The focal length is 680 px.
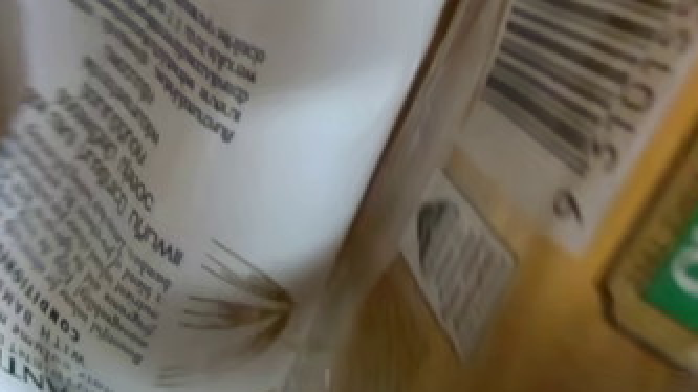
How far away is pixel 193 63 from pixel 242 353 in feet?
0.120

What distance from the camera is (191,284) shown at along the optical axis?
3.33 inches

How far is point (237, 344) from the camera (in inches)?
3.47

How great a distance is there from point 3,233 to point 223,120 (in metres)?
0.038

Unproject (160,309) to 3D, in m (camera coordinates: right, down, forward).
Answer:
(-0.023, 0.014, 0.087)

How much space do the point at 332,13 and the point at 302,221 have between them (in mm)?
24

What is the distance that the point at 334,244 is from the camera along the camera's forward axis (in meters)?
0.085

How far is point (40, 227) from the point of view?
9.2 centimetres

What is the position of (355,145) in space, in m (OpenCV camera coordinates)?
(0.001, -0.006, 0.079)

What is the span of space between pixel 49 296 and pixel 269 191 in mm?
35

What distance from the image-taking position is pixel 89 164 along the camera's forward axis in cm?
8.7

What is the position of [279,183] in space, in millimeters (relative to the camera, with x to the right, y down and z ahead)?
(-8, -1, 80)

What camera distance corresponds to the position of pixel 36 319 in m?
0.094

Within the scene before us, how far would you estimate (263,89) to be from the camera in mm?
77

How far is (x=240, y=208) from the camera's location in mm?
81

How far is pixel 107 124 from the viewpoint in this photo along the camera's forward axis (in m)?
0.085
